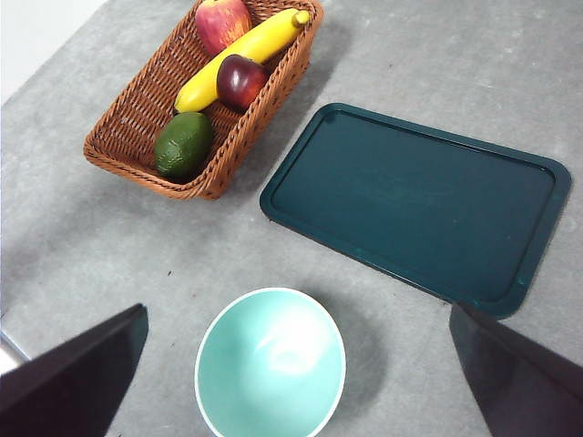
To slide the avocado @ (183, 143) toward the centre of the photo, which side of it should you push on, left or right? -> Left.
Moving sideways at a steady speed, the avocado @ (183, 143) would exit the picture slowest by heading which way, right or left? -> Right.
